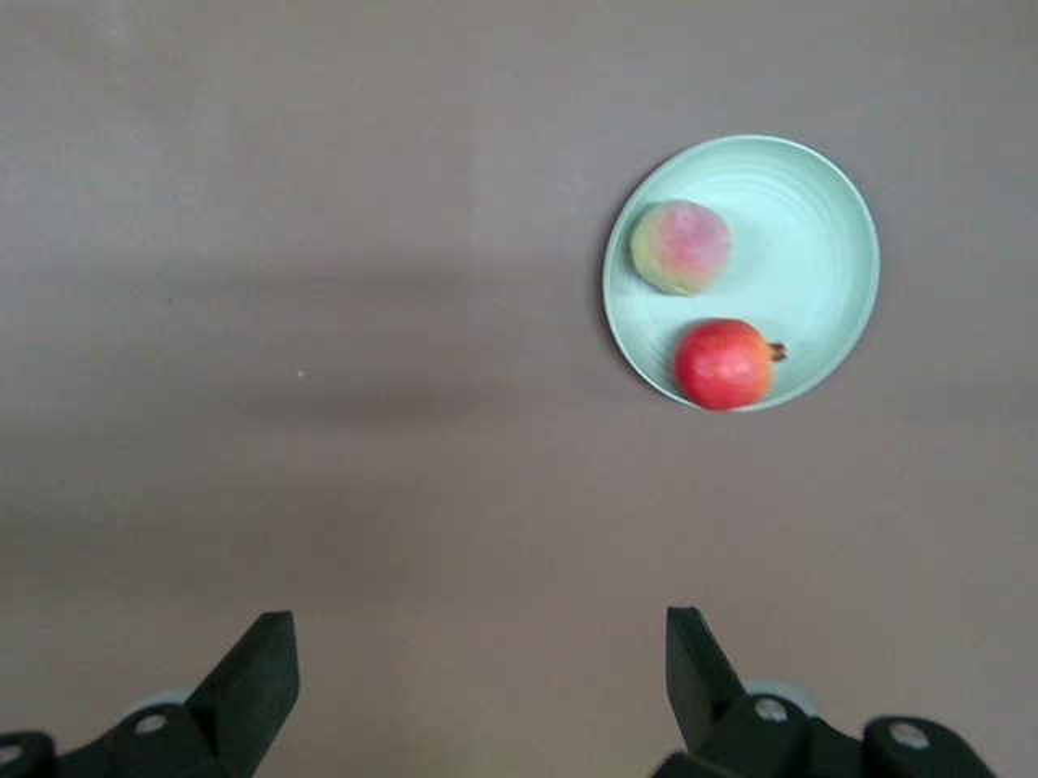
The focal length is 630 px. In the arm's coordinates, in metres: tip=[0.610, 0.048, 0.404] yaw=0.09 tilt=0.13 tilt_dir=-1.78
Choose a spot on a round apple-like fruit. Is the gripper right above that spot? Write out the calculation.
Round apple-like fruit: at (678, 239)
Spot straight below the gripper: (522, 352)
Error right in the picture: about 0.118 m
Error up in the picture: about 0.097 m
Picture right, in the arm's axes = (cos(yaw), sin(yaw)) = (cos(0.09), sin(0.09)) = (0.996, 0.090)
Picture up, in the arm's axes = (-sin(yaw), cos(yaw)) = (-0.090, 0.996)
Move = error right * picture right + error up * picture up = 0.118 * (0.996, 0.090) + 0.097 * (-0.090, 0.996) = (0.109, 0.107) m
New position = tip + move = (0.610, 0.048) + (0.109, 0.107) = (0.719, 0.155) m
Length of the move = sqrt(0.109^2 + 0.107^2) = 0.153 m
Lined up (within 0.02 m)? 0.153 >= 0.02, so no
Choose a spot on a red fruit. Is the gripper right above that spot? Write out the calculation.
Red fruit: at (722, 357)
Spot straight below the gripper: (522, 352)
Error right in the picture: about 0.157 m
Error up in the picture: about 0.007 m
Picture right, in the arm's axes = (cos(yaw), sin(yaw)) = (cos(0.09), sin(0.09)) = (0.996, 0.090)
Picture up, in the arm's axes = (-sin(yaw), cos(yaw)) = (-0.090, 0.996)
Move = error right * picture right + error up * picture up = 0.157 * (0.996, 0.090) + 0.007 * (-0.090, 0.996) = (0.156, 0.021) m
New position = tip + move = (0.610, 0.048) + (0.156, 0.021) = (0.766, 0.069) m
Length of the move = sqrt(0.156^2 + 0.021^2) = 0.157 m
Lined up (within 0.02 m)? 0.157 >= 0.02, so no
